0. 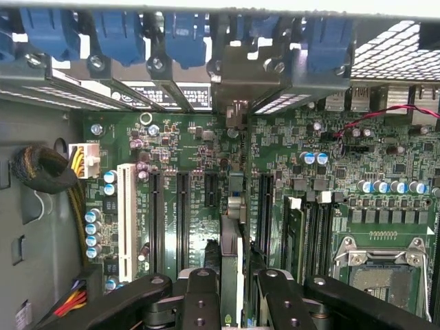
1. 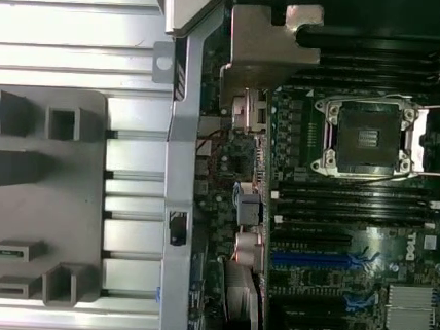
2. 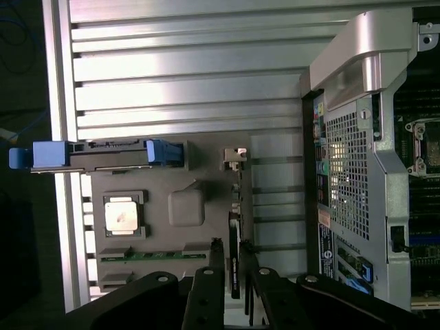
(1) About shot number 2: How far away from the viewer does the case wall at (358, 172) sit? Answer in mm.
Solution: 239
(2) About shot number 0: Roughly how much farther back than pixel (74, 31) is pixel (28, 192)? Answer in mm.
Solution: 71
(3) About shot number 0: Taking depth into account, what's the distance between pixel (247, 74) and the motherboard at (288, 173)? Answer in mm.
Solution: 123
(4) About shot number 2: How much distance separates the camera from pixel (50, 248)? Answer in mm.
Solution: 1223
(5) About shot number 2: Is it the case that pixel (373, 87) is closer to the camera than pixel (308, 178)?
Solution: Yes.
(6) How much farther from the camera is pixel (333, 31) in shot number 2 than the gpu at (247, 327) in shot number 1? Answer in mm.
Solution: 228
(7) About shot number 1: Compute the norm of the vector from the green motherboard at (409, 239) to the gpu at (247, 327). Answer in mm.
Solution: 300
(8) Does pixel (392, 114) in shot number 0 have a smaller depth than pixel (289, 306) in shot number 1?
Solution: Yes.
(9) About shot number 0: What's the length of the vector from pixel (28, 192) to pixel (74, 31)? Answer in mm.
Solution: 111
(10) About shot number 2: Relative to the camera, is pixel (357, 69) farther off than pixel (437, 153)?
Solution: No.
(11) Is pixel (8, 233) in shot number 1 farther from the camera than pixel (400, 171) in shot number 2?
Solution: Yes.
